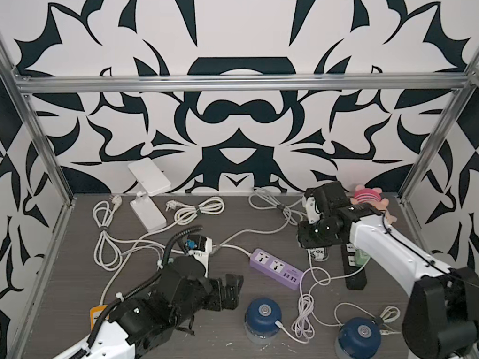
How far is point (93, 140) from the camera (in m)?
1.093
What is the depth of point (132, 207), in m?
1.160
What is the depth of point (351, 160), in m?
1.165
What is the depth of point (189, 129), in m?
1.069
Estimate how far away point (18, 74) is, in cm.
91.7
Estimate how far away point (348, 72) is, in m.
0.933
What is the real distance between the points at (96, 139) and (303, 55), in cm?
64.0
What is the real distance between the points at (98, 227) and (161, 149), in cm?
31.5
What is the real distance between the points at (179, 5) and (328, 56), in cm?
38.5
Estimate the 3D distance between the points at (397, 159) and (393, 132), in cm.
12.2
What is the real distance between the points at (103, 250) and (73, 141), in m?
0.350
